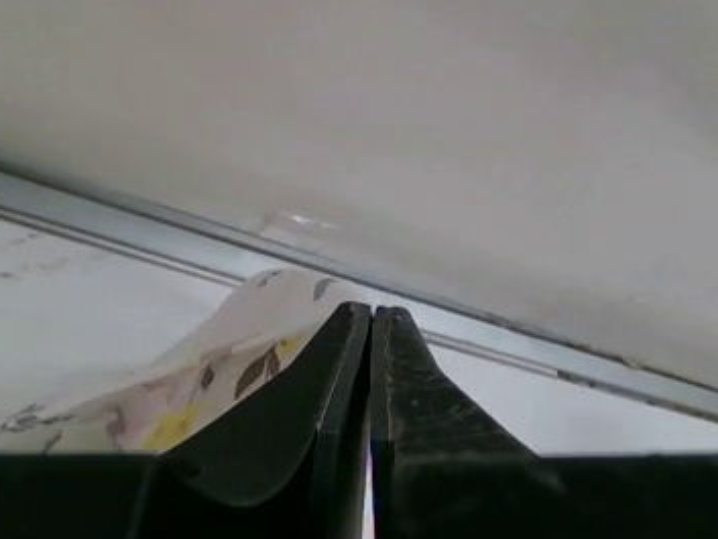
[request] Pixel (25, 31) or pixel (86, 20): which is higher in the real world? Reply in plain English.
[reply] Of pixel (25, 31) and pixel (86, 20), pixel (86, 20) is higher.
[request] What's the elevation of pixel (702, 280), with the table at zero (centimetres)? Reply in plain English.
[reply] Pixel (702, 280) is 11.1 cm above the table.
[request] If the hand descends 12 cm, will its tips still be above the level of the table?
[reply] Yes.
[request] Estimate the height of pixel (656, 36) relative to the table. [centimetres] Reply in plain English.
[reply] Pixel (656, 36) is 25.7 cm above the table.
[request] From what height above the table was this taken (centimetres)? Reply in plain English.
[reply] The lens's height over the table is 42.3 cm.
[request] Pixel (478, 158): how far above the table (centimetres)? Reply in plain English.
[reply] Relative to the table, the height of pixel (478, 158) is 13.8 cm.
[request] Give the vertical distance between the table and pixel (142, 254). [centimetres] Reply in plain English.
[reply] Measured up from the table, pixel (142, 254) is at 0.0 cm.
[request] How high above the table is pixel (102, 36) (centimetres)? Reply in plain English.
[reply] Relative to the table, the height of pixel (102, 36) is 12.0 cm.
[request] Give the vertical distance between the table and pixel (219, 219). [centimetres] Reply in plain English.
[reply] Pixel (219, 219) is 0.0 cm above the table.
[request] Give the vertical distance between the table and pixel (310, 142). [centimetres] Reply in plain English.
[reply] Relative to the table, the height of pixel (310, 142) is 10.0 cm.
